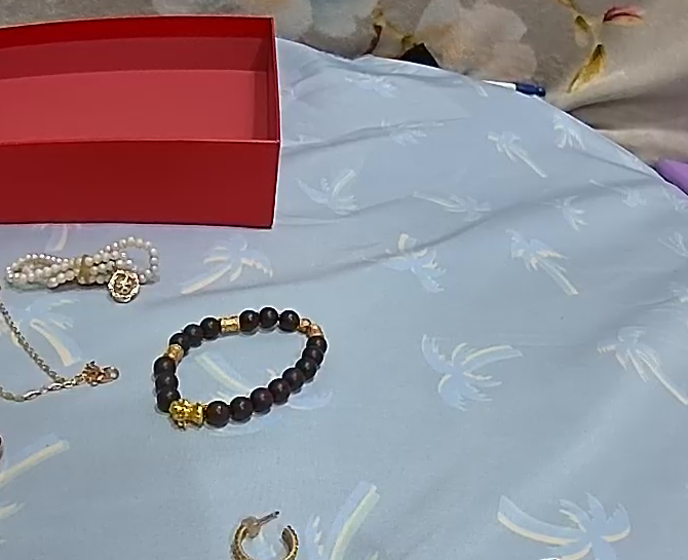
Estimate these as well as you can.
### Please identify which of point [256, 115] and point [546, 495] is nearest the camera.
Point [546, 495]

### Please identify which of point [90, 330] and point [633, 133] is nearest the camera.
Point [90, 330]

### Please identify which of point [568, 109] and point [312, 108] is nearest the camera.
Point [312, 108]

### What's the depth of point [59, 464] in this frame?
Approximately 17.4cm

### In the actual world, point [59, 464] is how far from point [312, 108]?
Approximately 36.2cm

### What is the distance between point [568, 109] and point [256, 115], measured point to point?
Approximately 33.6cm

